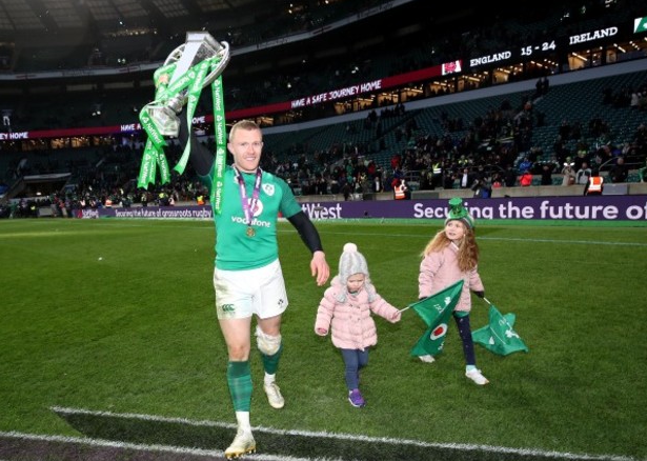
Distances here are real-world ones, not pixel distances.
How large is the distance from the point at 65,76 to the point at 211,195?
68.1m

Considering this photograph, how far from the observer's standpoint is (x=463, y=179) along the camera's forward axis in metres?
21.6

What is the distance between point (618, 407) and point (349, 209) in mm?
19141

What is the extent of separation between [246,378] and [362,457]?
3.24ft

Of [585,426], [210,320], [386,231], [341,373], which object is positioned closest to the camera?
[585,426]

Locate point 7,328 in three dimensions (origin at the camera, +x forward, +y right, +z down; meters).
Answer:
(6.33, -4.55, 1.42)

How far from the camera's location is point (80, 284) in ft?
30.4

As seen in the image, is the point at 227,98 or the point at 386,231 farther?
the point at 227,98

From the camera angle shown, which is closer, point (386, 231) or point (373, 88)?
point (386, 231)

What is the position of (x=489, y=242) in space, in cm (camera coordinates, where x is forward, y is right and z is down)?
(1199, 453, 33)

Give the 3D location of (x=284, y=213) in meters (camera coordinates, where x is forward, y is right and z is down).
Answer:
(3.45, -0.30, -0.14)

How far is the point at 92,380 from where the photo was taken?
14.7 ft

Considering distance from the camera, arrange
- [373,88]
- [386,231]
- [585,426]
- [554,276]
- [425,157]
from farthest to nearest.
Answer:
[373,88] > [425,157] > [386,231] > [554,276] > [585,426]

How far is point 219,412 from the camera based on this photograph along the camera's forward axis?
12.2 feet

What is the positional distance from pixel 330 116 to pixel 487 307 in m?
40.8

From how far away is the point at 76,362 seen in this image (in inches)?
196

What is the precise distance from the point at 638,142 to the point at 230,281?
21039 mm

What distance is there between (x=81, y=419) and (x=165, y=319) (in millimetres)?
2882

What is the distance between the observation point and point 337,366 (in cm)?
461

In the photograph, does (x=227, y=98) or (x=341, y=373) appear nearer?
(x=341, y=373)

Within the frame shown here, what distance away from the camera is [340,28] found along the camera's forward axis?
42.9 m

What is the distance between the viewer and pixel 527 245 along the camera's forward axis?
11.2 m

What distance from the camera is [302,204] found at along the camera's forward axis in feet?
81.5
